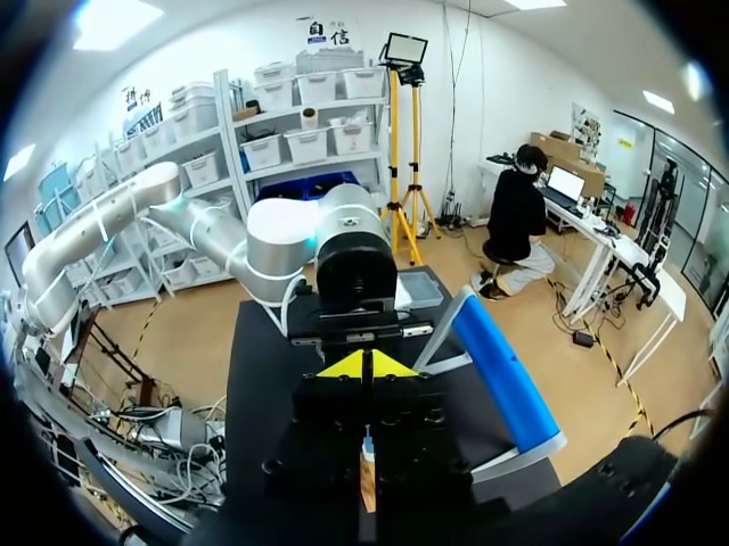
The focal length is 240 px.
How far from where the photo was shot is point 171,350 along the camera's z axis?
1383 mm

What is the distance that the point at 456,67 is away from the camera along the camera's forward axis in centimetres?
171.0

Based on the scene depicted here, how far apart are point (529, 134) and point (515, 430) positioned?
3.408 meters

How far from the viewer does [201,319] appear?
5.477ft

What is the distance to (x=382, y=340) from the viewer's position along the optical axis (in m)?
0.203

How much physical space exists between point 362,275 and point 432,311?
545 millimetres

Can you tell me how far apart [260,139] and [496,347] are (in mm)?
1761

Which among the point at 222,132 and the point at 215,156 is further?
the point at 215,156

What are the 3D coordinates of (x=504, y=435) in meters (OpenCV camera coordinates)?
(0.295, 0.371, 0.364)

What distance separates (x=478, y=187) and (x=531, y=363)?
2.148 m

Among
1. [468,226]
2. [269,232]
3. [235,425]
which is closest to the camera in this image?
[269,232]

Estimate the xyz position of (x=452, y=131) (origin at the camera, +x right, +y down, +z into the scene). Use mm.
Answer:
(880, -1414, 2139)

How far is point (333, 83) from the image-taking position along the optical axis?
1303 mm

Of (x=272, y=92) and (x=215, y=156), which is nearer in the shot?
(x=272, y=92)

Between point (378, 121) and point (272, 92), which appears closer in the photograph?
point (272, 92)

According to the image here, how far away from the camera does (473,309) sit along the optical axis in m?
0.347

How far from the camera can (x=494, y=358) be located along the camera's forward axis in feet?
0.941

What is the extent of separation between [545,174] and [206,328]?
133.49 inches

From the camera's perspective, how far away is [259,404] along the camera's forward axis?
0.468 meters

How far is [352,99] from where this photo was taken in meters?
1.375

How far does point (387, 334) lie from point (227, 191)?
2239 millimetres

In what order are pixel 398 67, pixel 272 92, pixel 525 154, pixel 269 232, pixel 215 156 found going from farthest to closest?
pixel 215 156 → pixel 272 92 → pixel 398 67 → pixel 525 154 → pixel 269 232

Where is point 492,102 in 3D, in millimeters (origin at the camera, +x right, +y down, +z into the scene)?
(1403, -1850, 1997)
